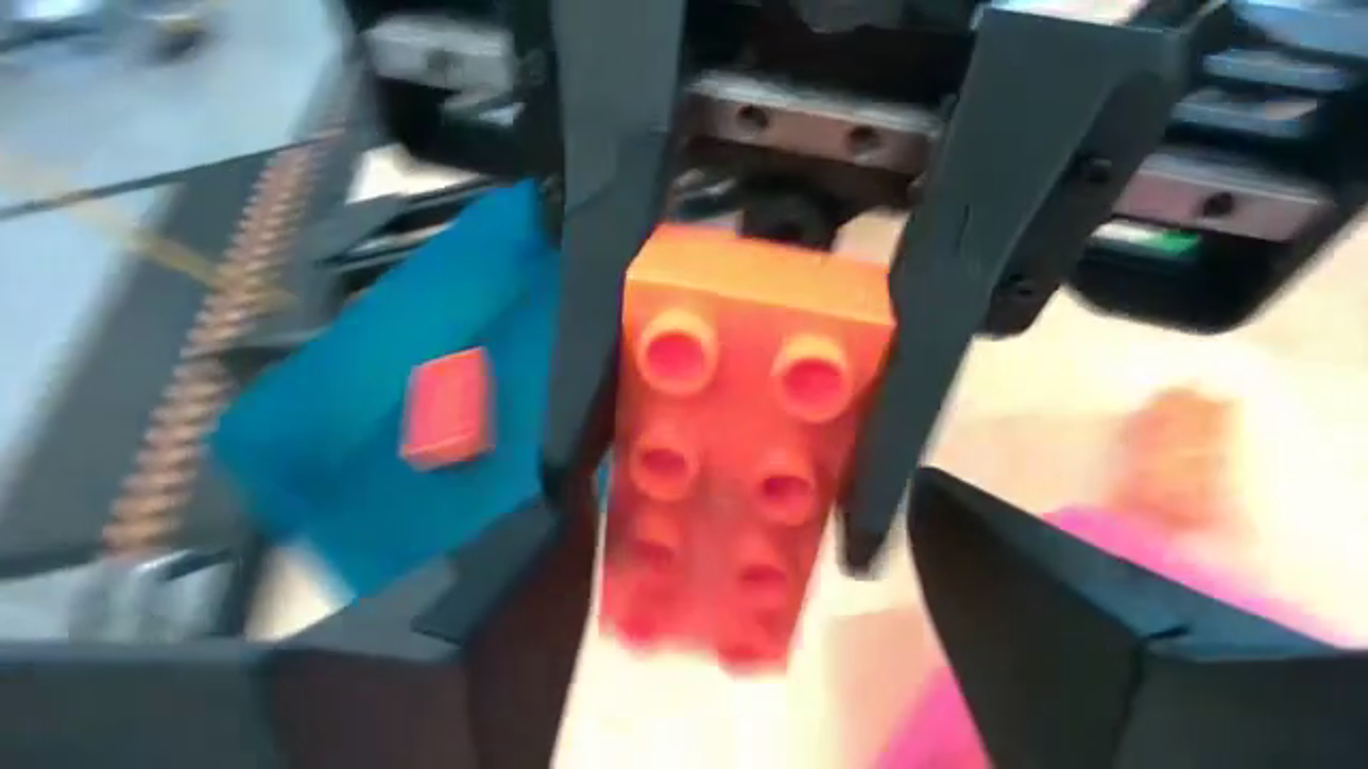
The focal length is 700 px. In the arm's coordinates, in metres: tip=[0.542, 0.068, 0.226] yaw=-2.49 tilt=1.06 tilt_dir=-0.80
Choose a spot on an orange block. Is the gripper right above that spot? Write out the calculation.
Orange block: at (757, 319)
Going straight down, the gripper lands at: (754, 512)
Gap right in the picture ~ 0.005 m
Gap up in the picture ~ 0.002 m
Picture right, in the arm's axes = (cos(yaw), sin(yaw)) = (cos(-2.49), sin(-2.49)) = (-0.795, -0.606)
Picture up, in the arm's axes = (-sin(yaw), cos(yaw)) = (0.606, -0.795)
Move = gap right * picture right + gap up * picture up = 0.005 * (-0.795, -0.606) + 0.002 * (0.606, -0.795) = (-0.003, -0.005) m
Goal = tip + move = (0.542, 0.068) + (-0.003, -0.005) = (0.539, 0.063) m
Distance to move = sqrt((-0.003)**2 + (-0.005)**2) = 0.006 m
Lined up (within 0.02 m)? 0.006 < 0.02, so yes
